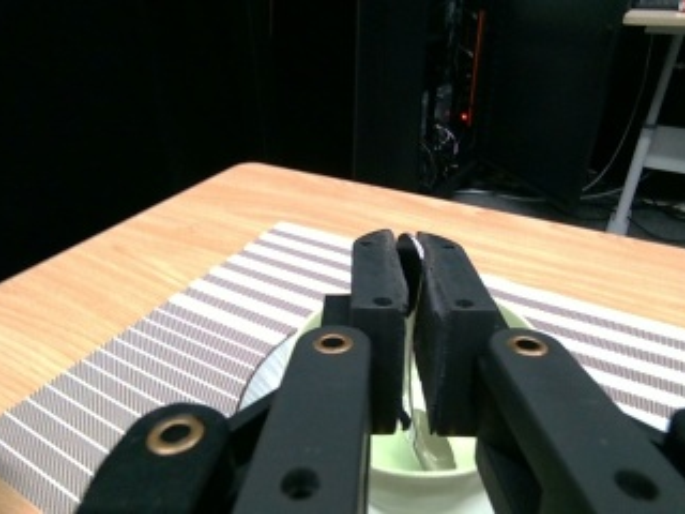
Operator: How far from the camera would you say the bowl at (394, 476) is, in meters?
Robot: It's 0.165 m away.
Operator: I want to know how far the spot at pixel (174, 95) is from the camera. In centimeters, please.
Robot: 129.1 cm, roughly.
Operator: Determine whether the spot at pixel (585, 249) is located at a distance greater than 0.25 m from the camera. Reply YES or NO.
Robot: YES
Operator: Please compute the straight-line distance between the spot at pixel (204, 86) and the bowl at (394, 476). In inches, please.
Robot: Close to 54.4 in.
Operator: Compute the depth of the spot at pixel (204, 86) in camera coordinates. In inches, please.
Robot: Around 53.3 in.
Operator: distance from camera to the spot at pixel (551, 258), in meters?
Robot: It's about 0.406 m away.
